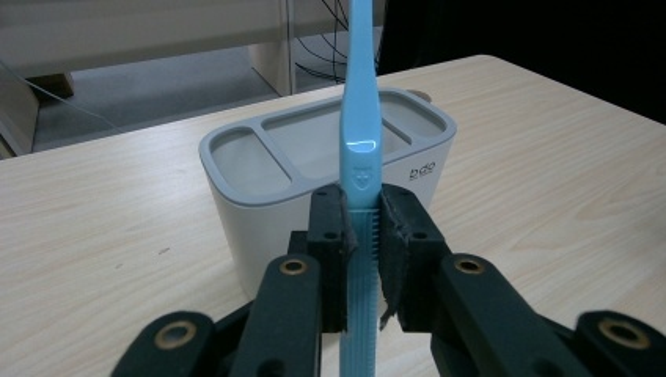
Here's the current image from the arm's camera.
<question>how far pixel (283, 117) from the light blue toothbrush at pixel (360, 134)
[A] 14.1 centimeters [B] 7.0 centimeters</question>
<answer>A</answer>
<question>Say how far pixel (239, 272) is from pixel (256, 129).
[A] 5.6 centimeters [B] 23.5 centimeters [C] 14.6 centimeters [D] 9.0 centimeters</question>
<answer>D</answer>
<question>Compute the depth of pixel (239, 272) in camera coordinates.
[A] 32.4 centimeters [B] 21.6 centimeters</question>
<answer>B</answer>
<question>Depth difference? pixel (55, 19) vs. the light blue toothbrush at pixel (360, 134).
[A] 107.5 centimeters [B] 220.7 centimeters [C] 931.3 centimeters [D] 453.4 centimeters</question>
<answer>A</answer>
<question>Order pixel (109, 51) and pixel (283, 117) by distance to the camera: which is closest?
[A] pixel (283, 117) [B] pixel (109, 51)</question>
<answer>A</answer>
